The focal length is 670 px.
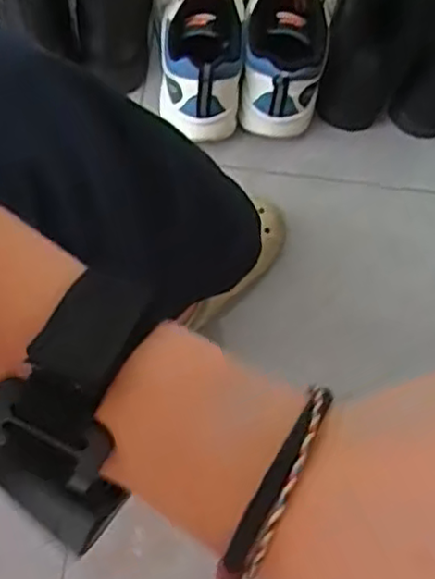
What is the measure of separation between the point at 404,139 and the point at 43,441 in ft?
2.53

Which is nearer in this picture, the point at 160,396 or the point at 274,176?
the point at 160,396

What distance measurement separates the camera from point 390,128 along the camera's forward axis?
2.851 feet

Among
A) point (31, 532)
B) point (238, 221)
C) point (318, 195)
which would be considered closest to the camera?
point (238, 221)

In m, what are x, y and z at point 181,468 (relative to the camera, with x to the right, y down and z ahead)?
(-0.009, 0.048, 0.174)

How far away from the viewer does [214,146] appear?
2.722 feet

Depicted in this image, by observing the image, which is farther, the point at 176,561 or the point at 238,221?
the point at 176,561

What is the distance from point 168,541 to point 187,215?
383mm

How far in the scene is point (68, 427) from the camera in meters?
0.17

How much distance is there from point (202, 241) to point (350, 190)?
16.88 inches

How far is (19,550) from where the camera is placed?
646 mm

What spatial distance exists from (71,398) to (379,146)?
0.76 meters

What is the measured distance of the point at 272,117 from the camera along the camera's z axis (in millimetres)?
813

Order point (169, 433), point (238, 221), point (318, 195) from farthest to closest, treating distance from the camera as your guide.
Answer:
point (318, 195) → point (238, 221) → point (169, 433)

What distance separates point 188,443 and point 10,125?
19.7cm

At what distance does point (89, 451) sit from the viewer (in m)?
0.18

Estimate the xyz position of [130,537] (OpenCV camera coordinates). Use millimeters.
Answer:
(-90, 257, 663)

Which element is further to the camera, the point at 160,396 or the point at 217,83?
the point at 217,83

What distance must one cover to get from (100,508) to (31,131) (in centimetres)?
18.4

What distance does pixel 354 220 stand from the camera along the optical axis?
84.7 centimetres

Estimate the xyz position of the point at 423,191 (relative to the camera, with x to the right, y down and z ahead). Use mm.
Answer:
(244, -113, 846)

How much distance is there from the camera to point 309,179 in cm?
85.7

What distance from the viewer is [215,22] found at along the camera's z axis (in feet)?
2.62
